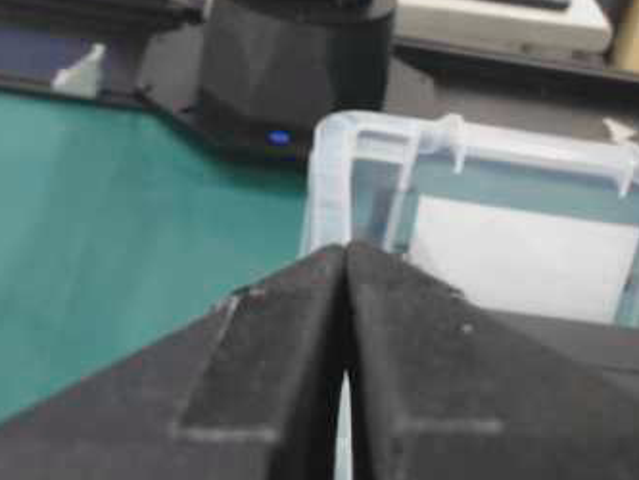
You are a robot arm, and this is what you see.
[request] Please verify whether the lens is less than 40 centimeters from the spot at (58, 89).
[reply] nope
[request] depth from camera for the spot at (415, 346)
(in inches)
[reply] approx. 4.4 inches
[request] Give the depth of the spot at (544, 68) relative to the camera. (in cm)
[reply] approx. 93.7 centimeters
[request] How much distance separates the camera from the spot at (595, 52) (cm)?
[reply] approx. 117.5 centimeters
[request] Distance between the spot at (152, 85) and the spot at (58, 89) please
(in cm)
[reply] approx. 6.0 centimeters
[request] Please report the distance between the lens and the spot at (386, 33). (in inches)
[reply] approx. 31.0 inches
